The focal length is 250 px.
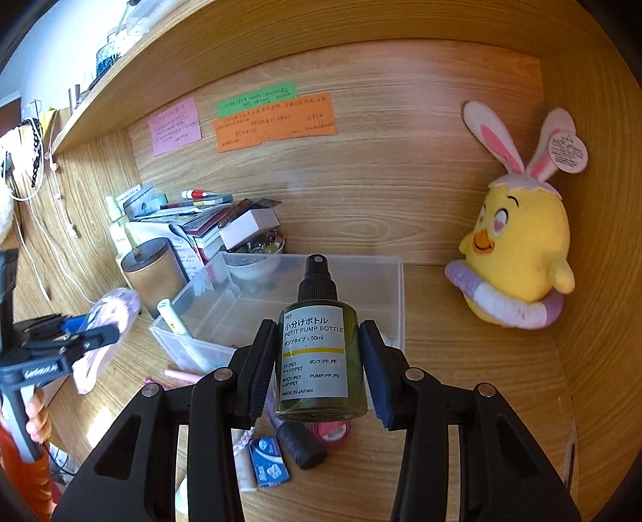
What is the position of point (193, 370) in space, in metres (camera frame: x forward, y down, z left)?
(0.262, 0.129, 0.153)

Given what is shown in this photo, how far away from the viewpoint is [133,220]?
14.10 inches

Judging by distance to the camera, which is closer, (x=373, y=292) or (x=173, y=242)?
(x=373, y=292)

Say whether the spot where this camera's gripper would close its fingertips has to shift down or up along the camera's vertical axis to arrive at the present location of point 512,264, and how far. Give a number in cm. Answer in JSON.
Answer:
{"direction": "up", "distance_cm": 3.9}

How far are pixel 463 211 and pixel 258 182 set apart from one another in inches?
12.94

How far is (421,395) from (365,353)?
0.111ft

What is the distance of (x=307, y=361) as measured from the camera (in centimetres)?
9.1

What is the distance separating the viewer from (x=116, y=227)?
1.027ft

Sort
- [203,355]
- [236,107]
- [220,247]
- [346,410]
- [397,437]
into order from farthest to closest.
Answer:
1. [220,247]
2. [236,107]
3. [203,355]
4. [397,437]
5. [346,410]

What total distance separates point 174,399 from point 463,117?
383 millimetres

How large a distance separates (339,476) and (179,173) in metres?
0.541

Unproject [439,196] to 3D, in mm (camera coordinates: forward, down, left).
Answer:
(315, -100, -176)

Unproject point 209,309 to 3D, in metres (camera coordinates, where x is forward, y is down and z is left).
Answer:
(0.324, 0.061, 0.151)

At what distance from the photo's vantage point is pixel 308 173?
35.8 cm

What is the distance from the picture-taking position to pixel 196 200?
40.0cm

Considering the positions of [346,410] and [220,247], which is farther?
[220,247]

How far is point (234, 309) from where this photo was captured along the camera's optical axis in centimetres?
35.4

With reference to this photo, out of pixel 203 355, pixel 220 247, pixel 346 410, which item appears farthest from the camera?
pixel 220 247

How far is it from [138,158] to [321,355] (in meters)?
0.598

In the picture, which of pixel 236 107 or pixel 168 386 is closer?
pixel 168 386

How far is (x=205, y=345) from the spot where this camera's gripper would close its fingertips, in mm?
131

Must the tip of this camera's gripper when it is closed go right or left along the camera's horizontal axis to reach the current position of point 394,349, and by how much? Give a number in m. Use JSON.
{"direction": "right", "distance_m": 0.029}

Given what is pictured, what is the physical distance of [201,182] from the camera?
42.0 cm

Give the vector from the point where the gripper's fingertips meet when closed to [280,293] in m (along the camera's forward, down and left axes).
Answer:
(0.235, 0.004, 0.055)

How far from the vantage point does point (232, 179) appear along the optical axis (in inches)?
15.72

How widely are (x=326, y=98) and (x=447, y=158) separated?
0.607ft

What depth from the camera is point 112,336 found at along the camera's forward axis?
6.34 inches
